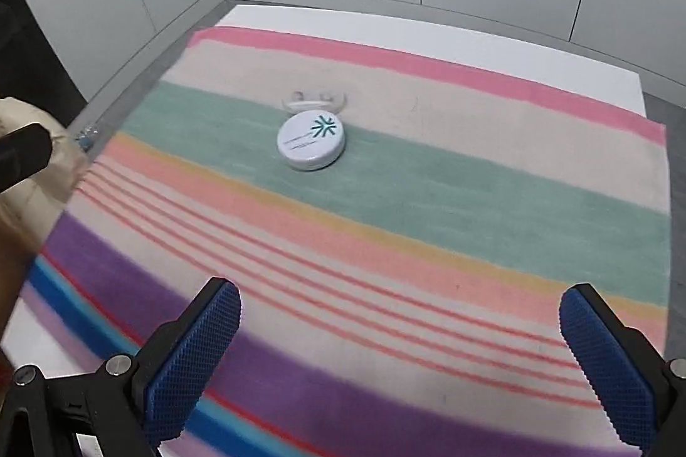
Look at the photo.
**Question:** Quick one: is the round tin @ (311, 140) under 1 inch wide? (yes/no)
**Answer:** No.

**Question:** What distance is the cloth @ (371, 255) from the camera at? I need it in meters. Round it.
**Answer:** About 0.26 meters.

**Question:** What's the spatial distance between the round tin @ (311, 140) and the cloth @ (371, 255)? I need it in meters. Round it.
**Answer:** About 0.11 meters.

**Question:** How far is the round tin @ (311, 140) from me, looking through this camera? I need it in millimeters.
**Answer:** About 305 millimeters.

